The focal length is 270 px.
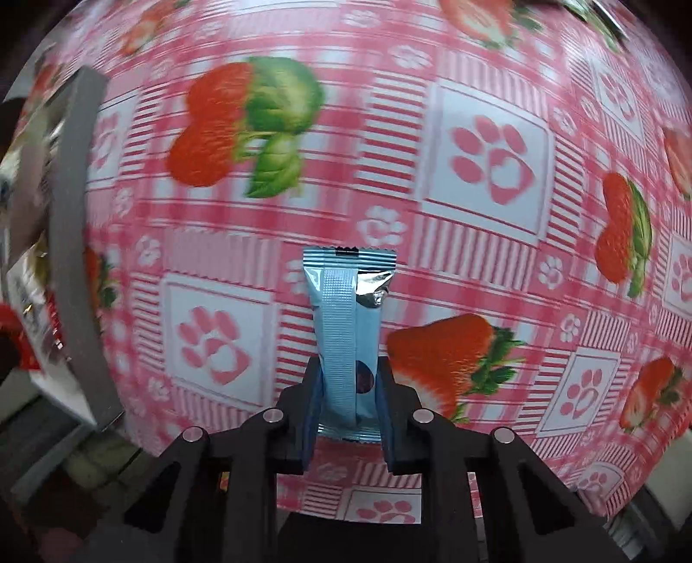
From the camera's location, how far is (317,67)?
0.319 feet

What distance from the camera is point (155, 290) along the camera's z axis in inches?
5.20

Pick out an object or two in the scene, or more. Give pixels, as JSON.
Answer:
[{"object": "light blue snack bar", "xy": [348, 328]}, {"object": "tray", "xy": [69, 242]}]
